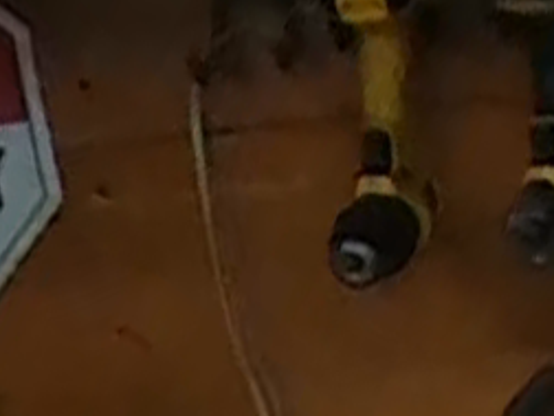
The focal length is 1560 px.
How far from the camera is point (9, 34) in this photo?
1079mm

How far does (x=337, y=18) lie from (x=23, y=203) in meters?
0.270

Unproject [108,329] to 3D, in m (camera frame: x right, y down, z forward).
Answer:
(-0.120, 0.086, 1.116)

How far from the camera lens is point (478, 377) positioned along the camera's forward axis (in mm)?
1021

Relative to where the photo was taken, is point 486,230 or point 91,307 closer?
point 486,230

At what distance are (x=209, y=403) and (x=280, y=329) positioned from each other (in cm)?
10.2

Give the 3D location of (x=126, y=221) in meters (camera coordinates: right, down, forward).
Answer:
(-0.102, 0.009, 1.056)

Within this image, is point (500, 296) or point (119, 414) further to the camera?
point (119, 414)

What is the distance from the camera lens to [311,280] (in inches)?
39.02

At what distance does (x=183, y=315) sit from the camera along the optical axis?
3.532ft

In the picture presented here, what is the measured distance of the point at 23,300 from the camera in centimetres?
113.3

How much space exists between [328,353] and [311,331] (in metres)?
0.021

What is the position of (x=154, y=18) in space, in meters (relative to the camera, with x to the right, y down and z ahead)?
(-0.079, -0.123, 1.020)

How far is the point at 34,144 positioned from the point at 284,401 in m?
0.250

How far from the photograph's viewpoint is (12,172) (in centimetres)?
110.2

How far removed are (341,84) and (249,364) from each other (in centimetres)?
20.2

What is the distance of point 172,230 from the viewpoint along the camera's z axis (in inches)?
41.71

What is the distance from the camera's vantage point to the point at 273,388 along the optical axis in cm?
108.5

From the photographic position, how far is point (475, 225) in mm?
978

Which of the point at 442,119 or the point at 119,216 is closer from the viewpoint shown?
the point at 442,119

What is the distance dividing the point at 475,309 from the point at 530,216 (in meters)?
0.073
